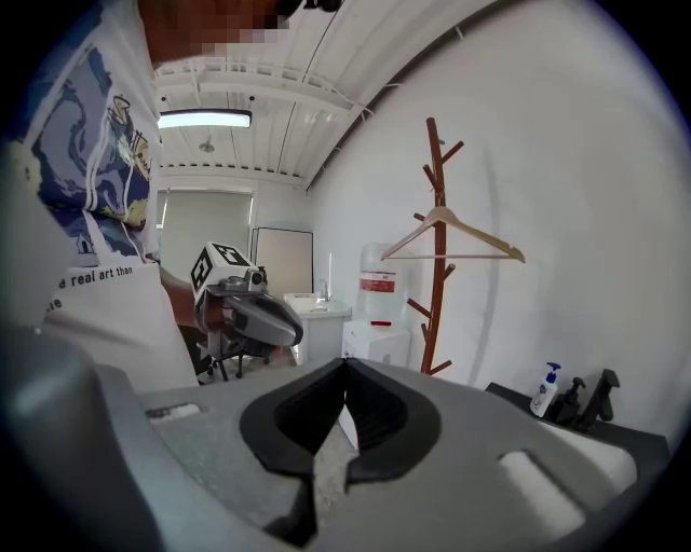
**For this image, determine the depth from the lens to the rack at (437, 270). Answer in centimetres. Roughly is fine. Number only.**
45

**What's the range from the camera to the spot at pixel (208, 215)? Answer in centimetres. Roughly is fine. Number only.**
246

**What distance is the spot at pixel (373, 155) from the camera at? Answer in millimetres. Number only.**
1219

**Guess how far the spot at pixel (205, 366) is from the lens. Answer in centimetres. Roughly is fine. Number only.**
112

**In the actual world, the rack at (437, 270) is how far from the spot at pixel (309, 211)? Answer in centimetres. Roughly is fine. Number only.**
315

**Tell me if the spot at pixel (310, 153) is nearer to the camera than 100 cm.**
no

